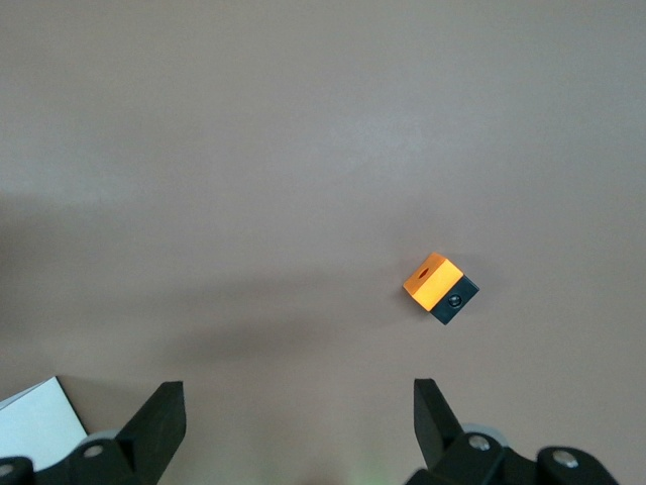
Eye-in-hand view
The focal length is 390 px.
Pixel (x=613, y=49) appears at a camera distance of 56.8 centimeters.
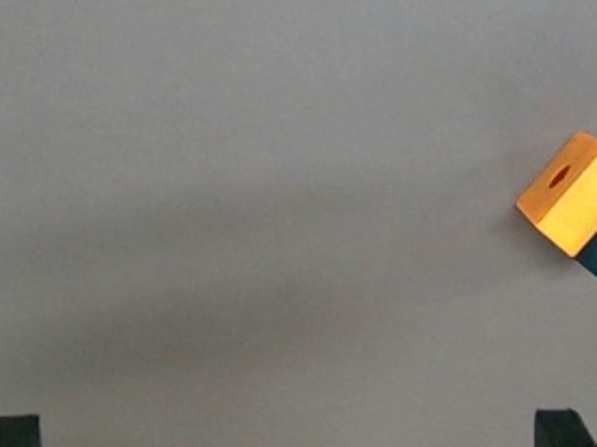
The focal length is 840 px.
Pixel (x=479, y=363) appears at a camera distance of 64.5 centimeters.
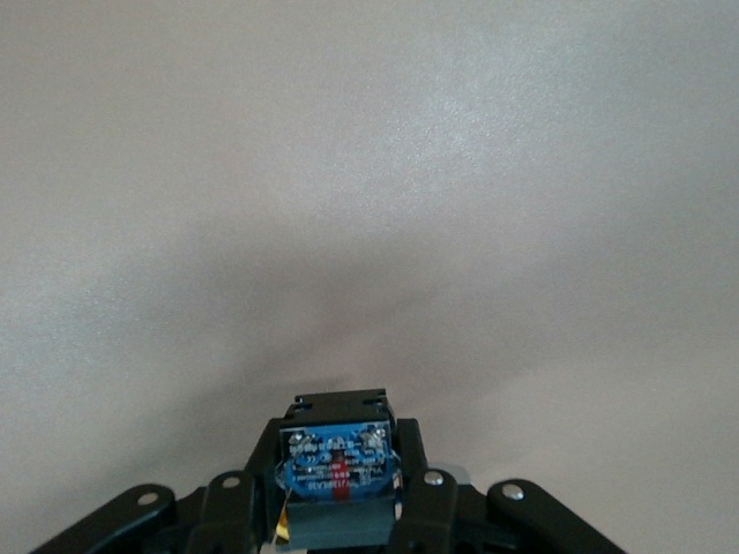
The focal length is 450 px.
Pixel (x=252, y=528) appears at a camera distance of 9.5 centimeters.
